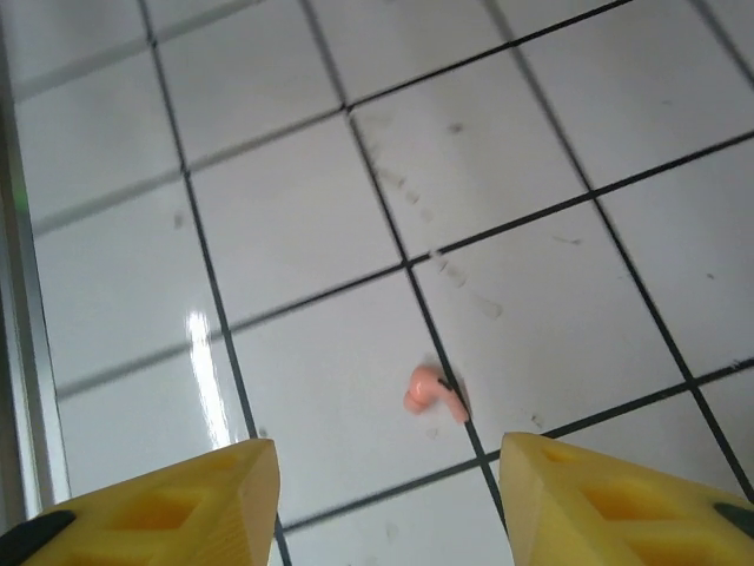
Question: What is the position of the salmon-pink earbud expressed in the camera frame? Axes: x right, y down, z forward. Answer in inches.
Answer: (0.9, 1.8, 8.3)

Question: Give the position of the tile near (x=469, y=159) in the camera frame (x right, y down, z forward), in inches.
Answer: (1.9, -2.7, 9.7)

